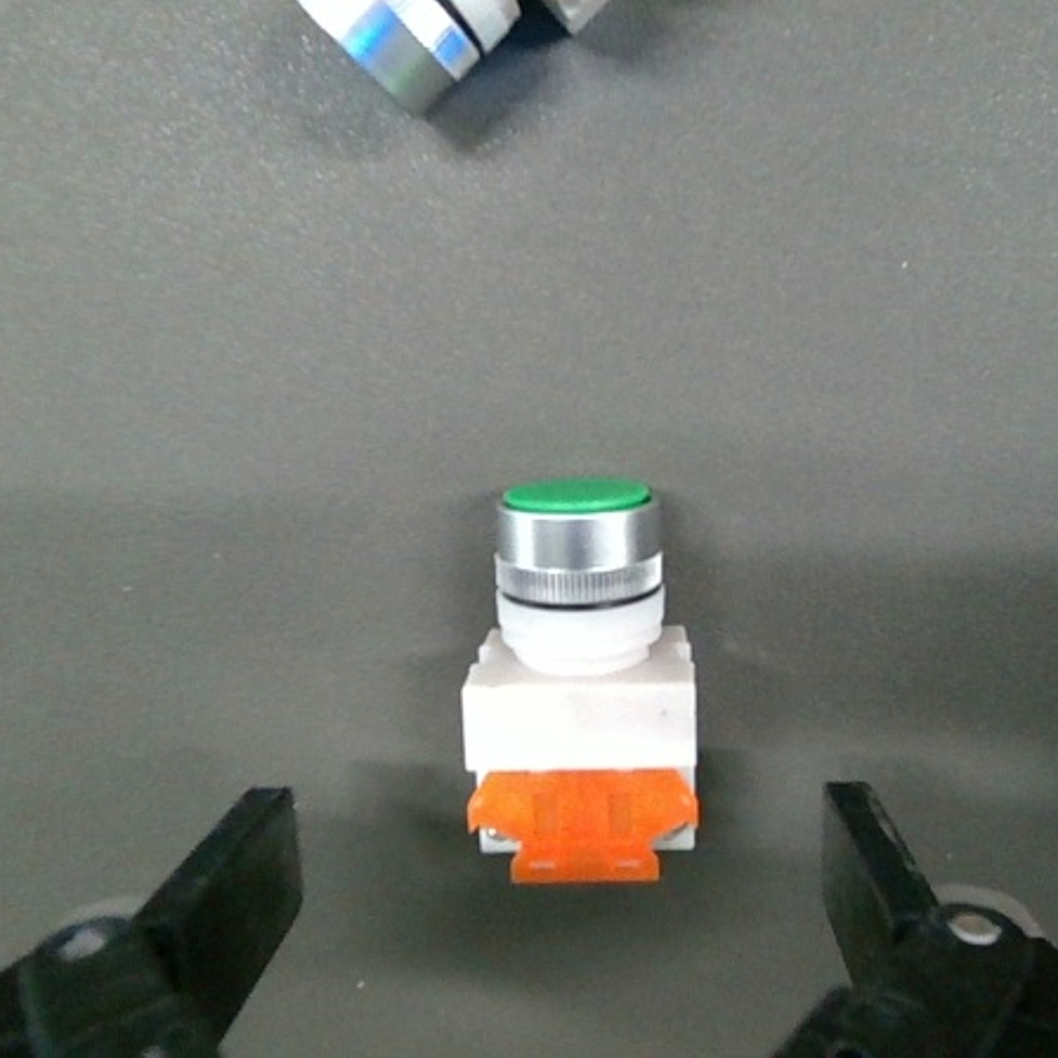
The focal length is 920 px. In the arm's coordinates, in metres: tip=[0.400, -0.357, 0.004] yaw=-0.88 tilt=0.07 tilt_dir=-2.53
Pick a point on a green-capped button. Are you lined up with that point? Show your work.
Green-capped button: pixel (558, 497)
Going straight down, the gripper lands at: (563, 847)
Offset right in the picture ≈ 0.001 m
Offset up in the picture ≈ 0.064 m
Picture right, in the arm's axes = (cos(yaw), sin(yaw)) = (cos(-0.88), sin(-0.88)) = (0.637, -0.771)
Picture up, in the arm's axes = (-sin(yaw), cos(yaw)) = (0.771, 0.637)
Move = offset right × picture right + offset up × picture up = 0.001 × (0.637, -0.771) + 0.064 × (0.771, 0.637) = (0.050, 0.040) m
New position = tip + move = (0.400, -0.357) + (0.050, 0.040) = (0.450, -0.317) m
Length of the move = √(0.050² + 0.040²) = 0.064 m
Lined up (within 0.02 m)? 0.064 ≥ 0.02, so no
